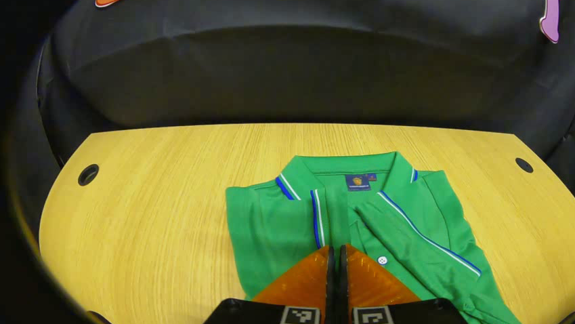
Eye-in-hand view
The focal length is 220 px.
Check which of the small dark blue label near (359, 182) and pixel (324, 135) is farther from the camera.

It's pixel (324, 135).

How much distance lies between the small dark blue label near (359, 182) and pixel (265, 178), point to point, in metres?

0.107 m

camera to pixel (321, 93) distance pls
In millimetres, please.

Pixel (321, 93) sits about 313 mm away.

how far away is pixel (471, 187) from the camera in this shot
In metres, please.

Its depth is about 0.208 m.

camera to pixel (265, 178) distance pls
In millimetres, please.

Somewhere near 246 mm.

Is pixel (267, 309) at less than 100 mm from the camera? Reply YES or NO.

YES.

